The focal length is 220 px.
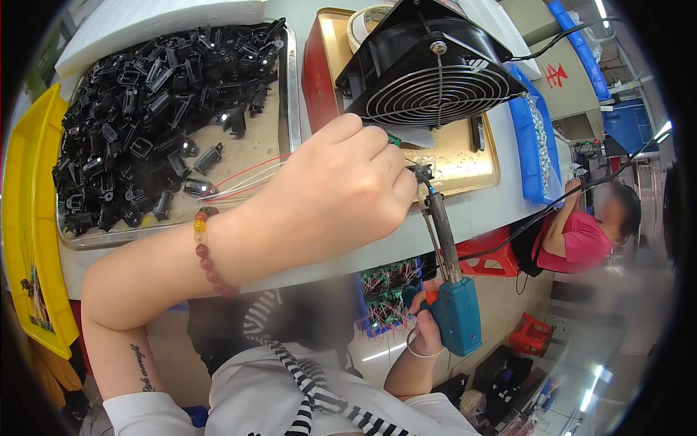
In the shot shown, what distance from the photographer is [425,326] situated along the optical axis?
20.4 cm

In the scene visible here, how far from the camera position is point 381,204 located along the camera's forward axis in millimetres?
108

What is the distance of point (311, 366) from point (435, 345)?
0.589ft

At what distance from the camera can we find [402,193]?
123 mm

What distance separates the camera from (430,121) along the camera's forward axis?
18.5 centimetres

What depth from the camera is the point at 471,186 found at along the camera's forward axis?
23.7 centimetres

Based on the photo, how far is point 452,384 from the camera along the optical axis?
54.85 inches

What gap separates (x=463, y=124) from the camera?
0.784 feet

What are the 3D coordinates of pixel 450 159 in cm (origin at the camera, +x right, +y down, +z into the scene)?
(12.4, -6.3, 22.6)

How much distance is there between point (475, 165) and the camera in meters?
0.24

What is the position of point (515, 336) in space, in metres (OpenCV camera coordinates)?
(2.100, 1.463, 1.749)

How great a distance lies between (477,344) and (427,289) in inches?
3.32

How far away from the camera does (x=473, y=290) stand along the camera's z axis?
0.16 m

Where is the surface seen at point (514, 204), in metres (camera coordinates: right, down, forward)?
(0.380, -0.023, 0.378)

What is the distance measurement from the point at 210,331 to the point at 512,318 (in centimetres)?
281.4
